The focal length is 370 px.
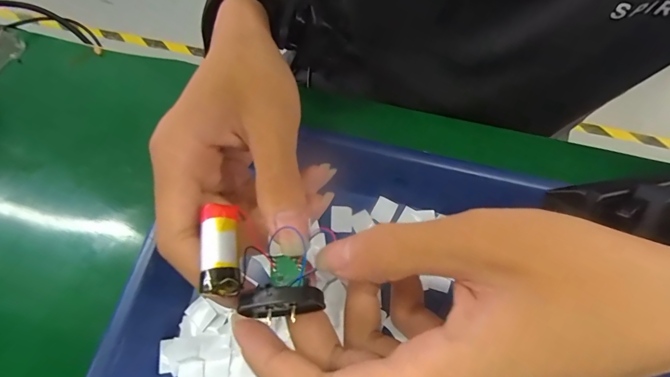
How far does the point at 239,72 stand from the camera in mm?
171

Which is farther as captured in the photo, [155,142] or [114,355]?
[114,355]

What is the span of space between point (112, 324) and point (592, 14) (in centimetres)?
32.1

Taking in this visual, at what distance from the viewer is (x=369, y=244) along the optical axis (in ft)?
0.435

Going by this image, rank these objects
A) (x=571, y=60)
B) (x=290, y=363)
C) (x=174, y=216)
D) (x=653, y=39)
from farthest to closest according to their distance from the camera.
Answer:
(x=571, y=60) > (x=653, y=39) > (x=174, y=216) > (x=290, y=363)

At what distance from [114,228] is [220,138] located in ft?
1.702

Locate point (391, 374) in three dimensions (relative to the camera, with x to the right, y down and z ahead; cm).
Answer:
(1.7, 5.5, 11.1)

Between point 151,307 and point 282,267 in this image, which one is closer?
point 282,267

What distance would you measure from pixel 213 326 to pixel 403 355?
0.170m

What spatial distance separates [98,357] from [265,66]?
19.1cm

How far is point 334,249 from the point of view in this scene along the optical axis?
0.146 metres

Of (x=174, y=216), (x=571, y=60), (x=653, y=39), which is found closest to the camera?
(x=174, y=216)

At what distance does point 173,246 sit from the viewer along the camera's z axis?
148mm

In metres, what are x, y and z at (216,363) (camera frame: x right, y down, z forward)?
(-0.075, 0.110, 0.234)

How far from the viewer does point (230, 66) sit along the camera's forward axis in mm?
171

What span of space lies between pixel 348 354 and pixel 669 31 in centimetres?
23.5

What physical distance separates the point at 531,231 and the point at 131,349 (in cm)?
23.1

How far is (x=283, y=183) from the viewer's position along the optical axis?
0.155 metres

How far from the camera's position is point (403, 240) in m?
0.129

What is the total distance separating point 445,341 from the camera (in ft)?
0.357

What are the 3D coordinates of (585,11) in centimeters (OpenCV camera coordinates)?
(13.3, -9.4, 19.9)

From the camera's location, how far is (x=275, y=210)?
0.151m

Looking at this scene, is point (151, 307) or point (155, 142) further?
point (151, 307)
